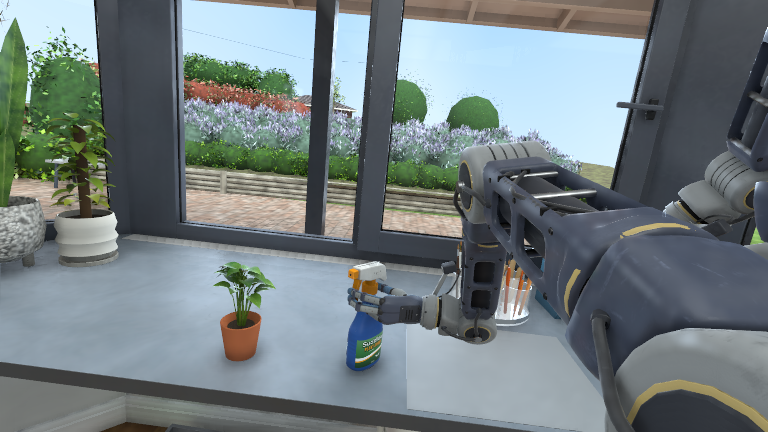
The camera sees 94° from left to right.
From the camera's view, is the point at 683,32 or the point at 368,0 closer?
the point at 683,32

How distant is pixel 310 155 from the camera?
271.8 cm

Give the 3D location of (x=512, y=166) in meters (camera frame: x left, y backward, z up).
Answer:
(-0.135, -0.376, 0.052)

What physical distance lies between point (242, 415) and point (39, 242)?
0.919 metres

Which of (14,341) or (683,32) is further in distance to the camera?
(683,32)

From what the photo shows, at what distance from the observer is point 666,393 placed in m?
0.136

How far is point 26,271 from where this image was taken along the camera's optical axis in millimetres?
1023

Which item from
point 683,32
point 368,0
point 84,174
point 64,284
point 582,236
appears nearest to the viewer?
point 582,236

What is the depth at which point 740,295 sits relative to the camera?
0.153 metres

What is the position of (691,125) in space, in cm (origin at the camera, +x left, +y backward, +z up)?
(-100.6, -116.8, 29.6)

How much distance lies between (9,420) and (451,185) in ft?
21.760

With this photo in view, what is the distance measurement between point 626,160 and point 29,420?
2.267m

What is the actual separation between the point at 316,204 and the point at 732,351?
275.7 centimetres

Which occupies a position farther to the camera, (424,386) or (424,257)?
(424,257)

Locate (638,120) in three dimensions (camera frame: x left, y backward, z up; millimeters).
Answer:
(-853, -1197, 320)

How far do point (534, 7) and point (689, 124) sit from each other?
2159 mm

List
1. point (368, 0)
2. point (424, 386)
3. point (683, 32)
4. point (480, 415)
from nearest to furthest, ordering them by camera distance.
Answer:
point (480, 415) < point (424, 386) < point (683, 32) < point (368, 0)

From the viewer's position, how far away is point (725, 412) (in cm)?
11.5

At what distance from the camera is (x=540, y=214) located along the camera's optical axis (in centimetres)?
26.8

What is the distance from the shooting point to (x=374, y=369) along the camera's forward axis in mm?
746

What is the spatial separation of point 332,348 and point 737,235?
1270 mm

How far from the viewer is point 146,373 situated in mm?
669

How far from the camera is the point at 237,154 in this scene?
23.533 ft
